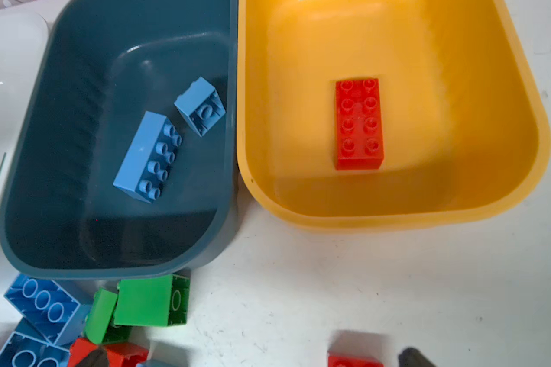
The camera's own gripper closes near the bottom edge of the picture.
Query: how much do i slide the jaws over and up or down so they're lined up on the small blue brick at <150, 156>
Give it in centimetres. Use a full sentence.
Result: Lining up the fingers on the small blue brick at <150, 156> means moving them 7.9 centimetres to the left and 1.1 centimetres up.
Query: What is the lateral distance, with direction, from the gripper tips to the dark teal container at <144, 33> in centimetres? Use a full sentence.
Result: To line the gripper up with the dark teal container, it needs to move 10.8 centimetres to the left.
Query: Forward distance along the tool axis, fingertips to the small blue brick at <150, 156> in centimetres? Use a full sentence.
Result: The remaining forward travel before the fingers are even with the small blue brick at <150, 156> is 15.6 centimetres.
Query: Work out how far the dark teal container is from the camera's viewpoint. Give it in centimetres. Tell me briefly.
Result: The depth of the dark teal container is 29.5 centimetres.
